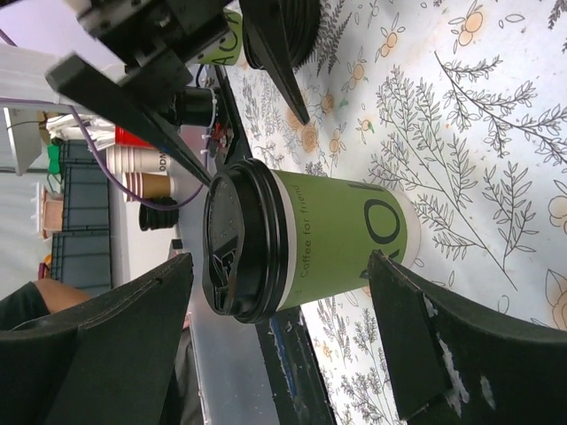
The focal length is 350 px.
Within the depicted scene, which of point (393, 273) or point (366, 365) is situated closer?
point (393, 273)

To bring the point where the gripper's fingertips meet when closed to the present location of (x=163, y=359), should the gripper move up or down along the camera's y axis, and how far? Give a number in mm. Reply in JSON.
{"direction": "down", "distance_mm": 28}

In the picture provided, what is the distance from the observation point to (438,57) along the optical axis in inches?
7.92

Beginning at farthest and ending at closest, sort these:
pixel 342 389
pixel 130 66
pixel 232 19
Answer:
pixel 232 19
pixel 342 389
pixel 130 66

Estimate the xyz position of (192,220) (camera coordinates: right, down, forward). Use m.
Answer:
(-0.209, 0.008, 0.800)

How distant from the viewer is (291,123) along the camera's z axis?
36.2 centimetres

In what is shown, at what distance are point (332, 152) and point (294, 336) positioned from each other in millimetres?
199

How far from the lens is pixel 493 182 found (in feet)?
0.573

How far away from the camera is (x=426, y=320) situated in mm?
90

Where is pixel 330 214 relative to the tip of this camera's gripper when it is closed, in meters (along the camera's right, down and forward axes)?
(0.025, -0.020, 0.031)

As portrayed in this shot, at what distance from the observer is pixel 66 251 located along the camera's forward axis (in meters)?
2.300

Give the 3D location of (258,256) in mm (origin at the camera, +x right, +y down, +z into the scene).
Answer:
(-12, 18, 159)

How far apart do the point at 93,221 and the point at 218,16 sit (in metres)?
2.592

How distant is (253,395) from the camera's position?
48.4cm

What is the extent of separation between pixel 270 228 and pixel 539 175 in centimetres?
12.4

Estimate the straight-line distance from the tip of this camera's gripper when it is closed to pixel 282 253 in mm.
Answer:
12

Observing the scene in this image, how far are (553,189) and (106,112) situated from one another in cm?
22.8

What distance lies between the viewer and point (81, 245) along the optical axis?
2.352m

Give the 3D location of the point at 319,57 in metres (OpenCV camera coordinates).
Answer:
(0.032, -0.144, 0.313)

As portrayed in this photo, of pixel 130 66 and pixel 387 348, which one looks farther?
pixel 130 66

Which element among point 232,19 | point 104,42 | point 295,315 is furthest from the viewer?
point 232,19

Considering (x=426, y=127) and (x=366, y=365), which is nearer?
(x=426, y=127)

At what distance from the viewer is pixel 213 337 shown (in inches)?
26.22

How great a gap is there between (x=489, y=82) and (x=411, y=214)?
8.3cm

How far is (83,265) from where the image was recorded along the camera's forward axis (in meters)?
2.287

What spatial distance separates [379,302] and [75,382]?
103mm

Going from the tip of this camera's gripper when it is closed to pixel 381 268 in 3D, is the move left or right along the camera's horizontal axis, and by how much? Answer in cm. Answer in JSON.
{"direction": "right", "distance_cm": 3.8}
